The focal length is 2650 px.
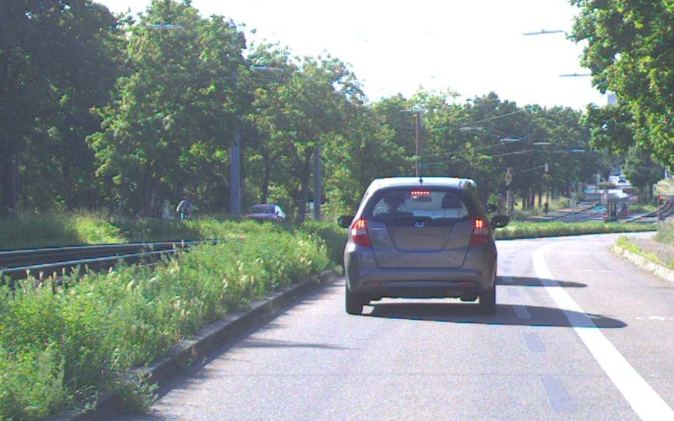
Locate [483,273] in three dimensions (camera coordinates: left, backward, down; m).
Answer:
(-1.56, -28.08, 0.66)

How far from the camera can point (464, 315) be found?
28508mm

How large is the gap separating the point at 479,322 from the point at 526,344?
3.46m

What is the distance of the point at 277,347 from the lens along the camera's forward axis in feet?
75.8

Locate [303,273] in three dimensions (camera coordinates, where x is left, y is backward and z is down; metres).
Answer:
(0.42, -33.55, 0.78)

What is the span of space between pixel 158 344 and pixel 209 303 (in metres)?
4.19

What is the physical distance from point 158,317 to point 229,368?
74 centimetres

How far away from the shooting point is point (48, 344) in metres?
16.3

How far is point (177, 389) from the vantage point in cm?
1682

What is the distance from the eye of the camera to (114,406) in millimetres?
15367

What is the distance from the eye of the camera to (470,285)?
28.0 metres

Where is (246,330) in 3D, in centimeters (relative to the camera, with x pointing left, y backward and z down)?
(81, -2385, 107)

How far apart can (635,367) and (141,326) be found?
402 cm

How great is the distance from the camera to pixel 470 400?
17.7 meters

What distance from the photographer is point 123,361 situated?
55.4 feet

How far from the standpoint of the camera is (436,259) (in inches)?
1106
